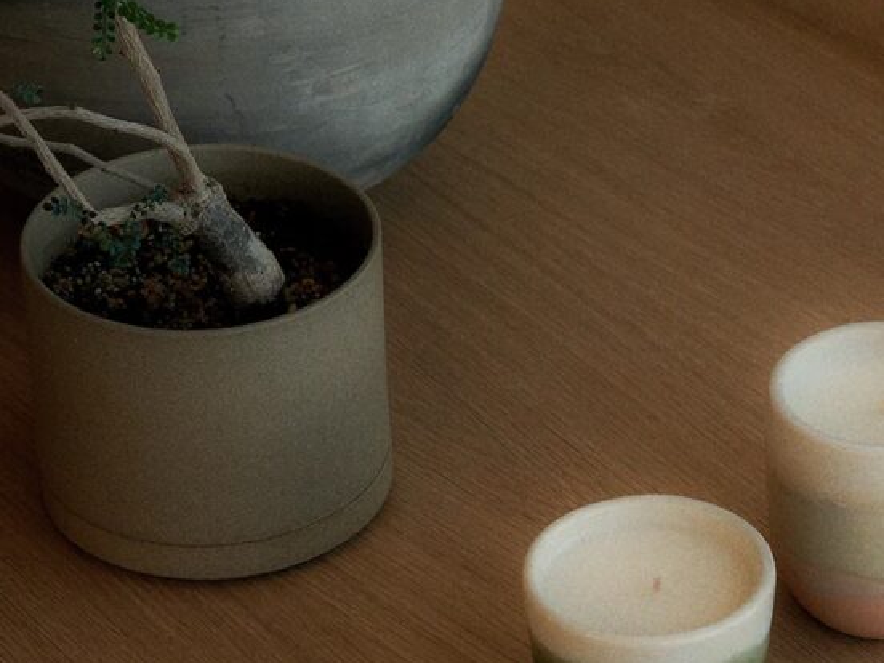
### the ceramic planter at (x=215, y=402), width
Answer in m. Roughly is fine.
Roughly 0.15 metres

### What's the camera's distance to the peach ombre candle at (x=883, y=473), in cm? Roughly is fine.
Roughly 131 centimetres

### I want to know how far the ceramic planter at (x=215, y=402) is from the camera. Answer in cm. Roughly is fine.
Roughly 133 centimetres

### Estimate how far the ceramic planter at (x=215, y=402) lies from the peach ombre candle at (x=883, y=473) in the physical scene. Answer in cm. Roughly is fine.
Roughly 23 centimetres

